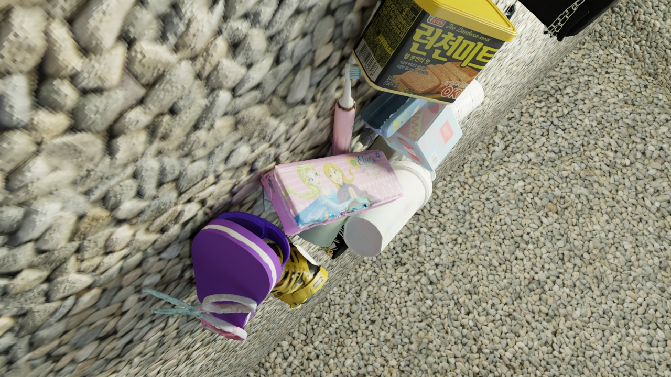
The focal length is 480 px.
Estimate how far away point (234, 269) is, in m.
0.573
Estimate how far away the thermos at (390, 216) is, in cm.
81.8
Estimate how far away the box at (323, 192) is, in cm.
64.8
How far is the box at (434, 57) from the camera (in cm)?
63.6
